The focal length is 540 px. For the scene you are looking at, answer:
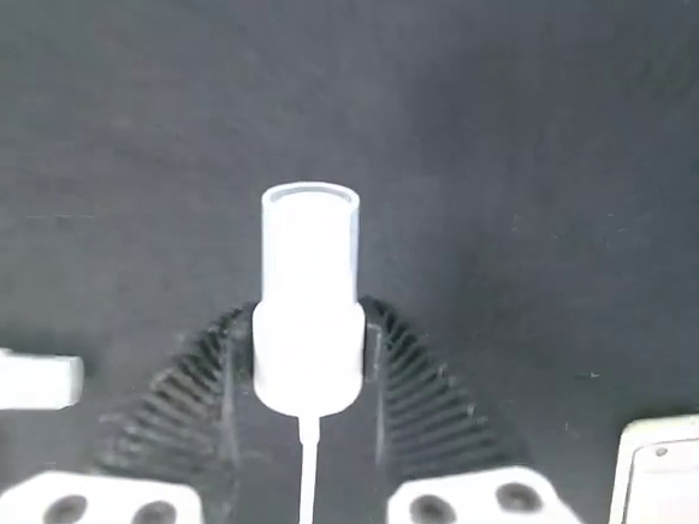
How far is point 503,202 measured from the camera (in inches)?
7.26

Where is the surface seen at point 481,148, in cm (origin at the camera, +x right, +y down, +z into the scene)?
(4.3, -3.7, 17.6)

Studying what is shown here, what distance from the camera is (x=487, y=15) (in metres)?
0.16

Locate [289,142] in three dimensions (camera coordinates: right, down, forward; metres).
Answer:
(-0.019, -0.038, 0.171)

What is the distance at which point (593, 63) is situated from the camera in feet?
0.55

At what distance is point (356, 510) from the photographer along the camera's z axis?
233mm

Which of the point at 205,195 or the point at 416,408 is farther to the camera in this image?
the point at 205,195

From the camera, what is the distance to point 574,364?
212mm

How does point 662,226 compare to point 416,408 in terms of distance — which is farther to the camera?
point 662,226

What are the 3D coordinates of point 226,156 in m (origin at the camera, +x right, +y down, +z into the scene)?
(-0.039, -0.033, 0.171)

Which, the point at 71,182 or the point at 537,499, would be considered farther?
the point at 71,182

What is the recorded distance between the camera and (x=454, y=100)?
6.66 inches

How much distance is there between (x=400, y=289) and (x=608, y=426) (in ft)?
0.35

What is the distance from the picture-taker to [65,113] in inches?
6.42

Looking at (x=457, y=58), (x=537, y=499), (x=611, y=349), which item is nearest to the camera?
(x=537, y=499)

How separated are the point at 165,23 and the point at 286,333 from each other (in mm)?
100

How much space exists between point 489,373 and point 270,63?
0.14m

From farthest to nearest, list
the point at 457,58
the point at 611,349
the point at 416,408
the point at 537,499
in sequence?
the point at 611,349, the point at 457,58, the point at 416,408, the point at 537,499

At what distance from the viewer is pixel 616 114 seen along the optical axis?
0.573 feet

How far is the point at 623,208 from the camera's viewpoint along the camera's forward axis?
188 mm

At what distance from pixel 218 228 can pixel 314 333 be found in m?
0.08

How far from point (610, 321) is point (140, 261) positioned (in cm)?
17.0
